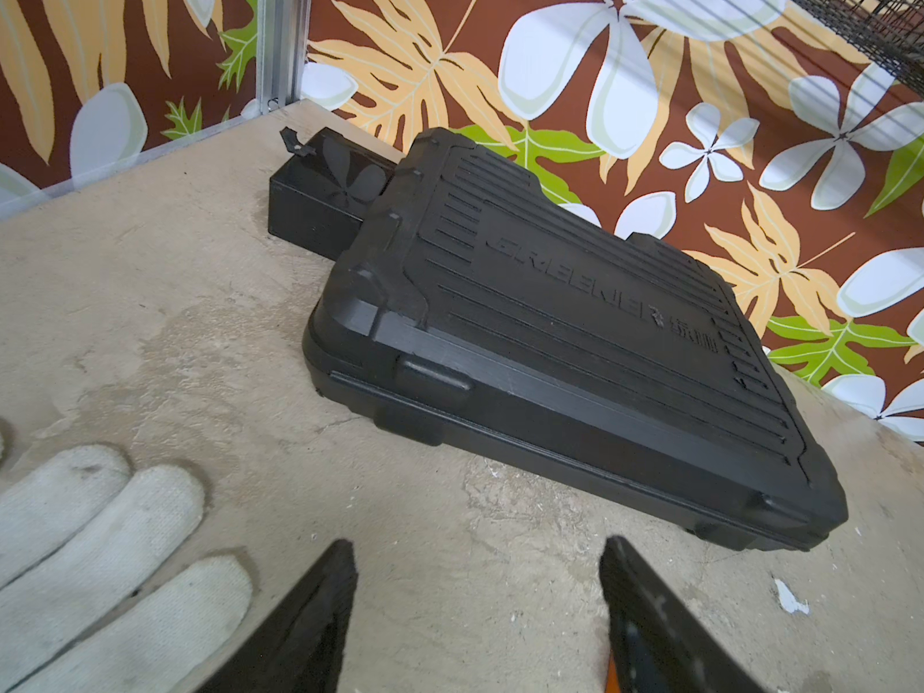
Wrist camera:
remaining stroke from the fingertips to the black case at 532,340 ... 138 millimetres
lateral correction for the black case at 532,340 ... Right
